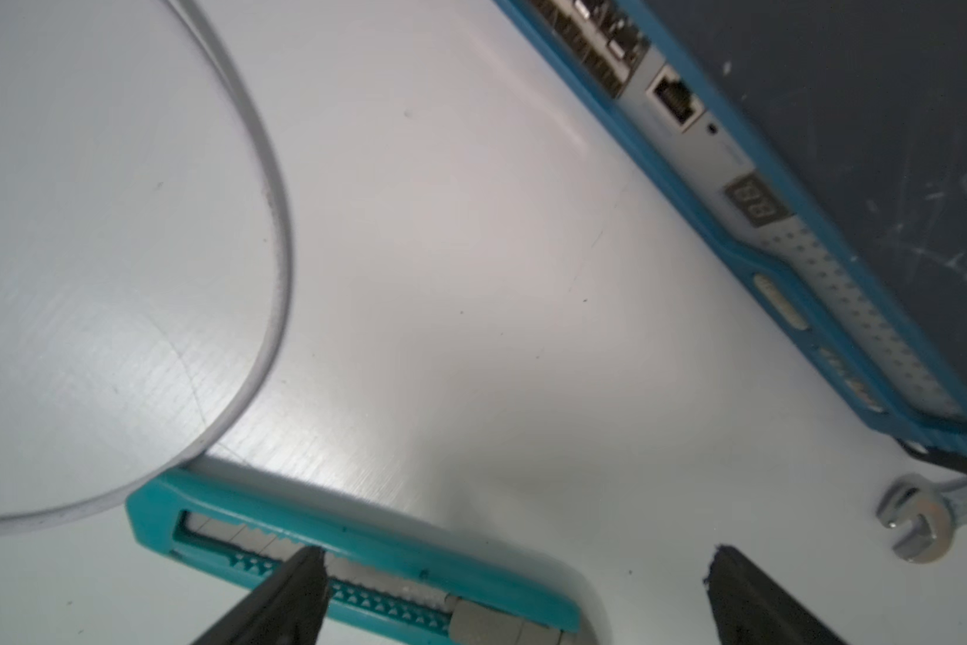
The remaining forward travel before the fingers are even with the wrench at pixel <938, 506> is 4.6 centimetres.
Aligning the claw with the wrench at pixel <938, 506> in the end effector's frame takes 15.8 centimetres to the right and 3.1 centimetres down.
